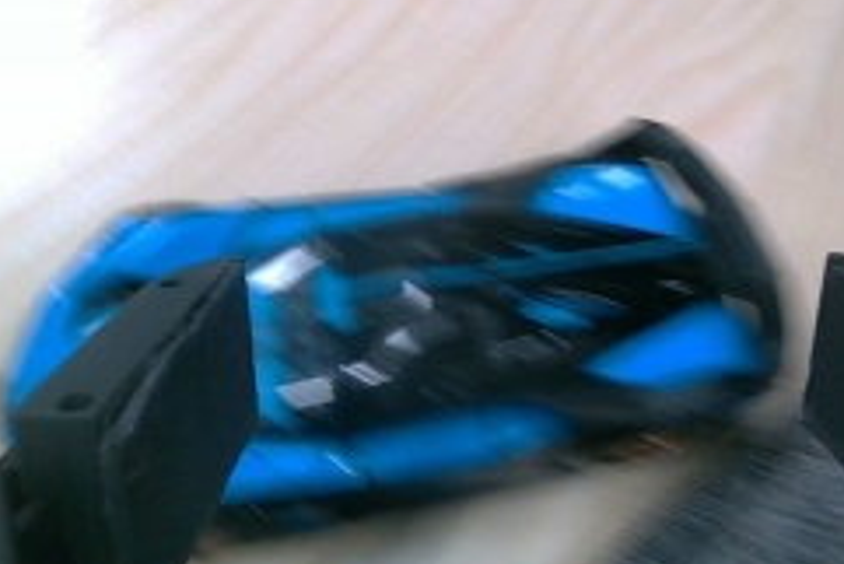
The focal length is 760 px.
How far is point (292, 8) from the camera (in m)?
0.230
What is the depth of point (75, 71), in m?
0.207
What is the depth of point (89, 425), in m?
0.063
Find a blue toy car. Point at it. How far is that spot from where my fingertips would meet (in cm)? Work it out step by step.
Where the fingertips would meet: at (520, 303), depth ~ 11.4 cm
Blue toy car: at (509, 317), depth ~ 14.2 cm
Ahead = object depth - fingertip depth = 14.2 - 11.4 = 2.8 cm
Right of the fingertips ~ 0.0 cm
Down from the fingertips ~ 0.5 cm
Total distance = sqrt(ahead**2 + right**2 + down**2) = sqrt(2.8**2 + 0.0**2 + 0.5**2) = 2.8 cm
